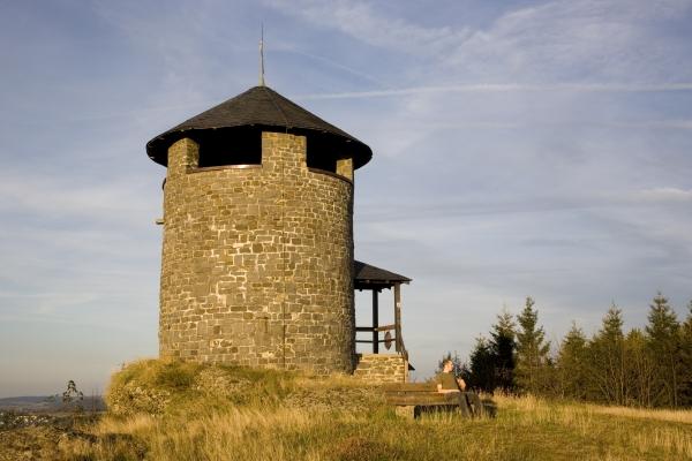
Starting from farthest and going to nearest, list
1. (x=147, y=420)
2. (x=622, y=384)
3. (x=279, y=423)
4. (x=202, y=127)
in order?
(x=622, y=384)
(x=202, y=127)
(x=147, y=420)
(x=279, y=423)

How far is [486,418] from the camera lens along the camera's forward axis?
42.9 feet

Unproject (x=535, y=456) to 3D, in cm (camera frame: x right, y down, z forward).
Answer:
(258, 308, 967)

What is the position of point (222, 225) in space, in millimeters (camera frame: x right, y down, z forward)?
(-3046, -128, 17500)

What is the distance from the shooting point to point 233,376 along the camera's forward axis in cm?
1591

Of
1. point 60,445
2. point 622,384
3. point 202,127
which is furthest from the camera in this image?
point 622,384

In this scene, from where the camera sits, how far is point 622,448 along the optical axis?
10609mm

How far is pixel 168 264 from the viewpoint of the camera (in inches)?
721

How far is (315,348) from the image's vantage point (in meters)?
17.4

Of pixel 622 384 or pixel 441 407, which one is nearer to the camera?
pixel 441 407

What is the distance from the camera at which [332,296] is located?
59.3 ft

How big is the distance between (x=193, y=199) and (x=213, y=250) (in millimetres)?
1512

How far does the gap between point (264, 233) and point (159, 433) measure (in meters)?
6.48

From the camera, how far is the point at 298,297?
1738 centimetres

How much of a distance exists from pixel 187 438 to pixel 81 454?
1.91 metres

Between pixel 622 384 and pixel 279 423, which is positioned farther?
pixel 622 384

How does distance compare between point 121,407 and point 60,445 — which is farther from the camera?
point 121,407

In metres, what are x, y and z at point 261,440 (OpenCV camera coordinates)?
(-1.19, 2.96, 10.01)

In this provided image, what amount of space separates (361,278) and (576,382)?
23.3 m

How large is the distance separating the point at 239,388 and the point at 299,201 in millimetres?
4951

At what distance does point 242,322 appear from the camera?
667 inches

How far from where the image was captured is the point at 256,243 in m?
17.3

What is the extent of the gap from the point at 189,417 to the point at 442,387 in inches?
202
